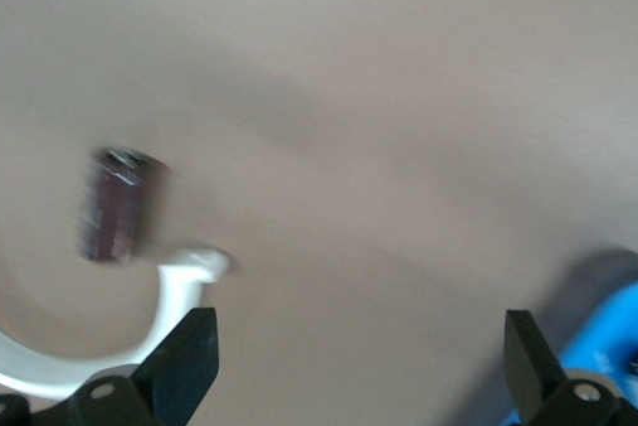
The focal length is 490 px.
Depth to the dark brown cylindrical capacitor, please.
Answer: That's 11 in.
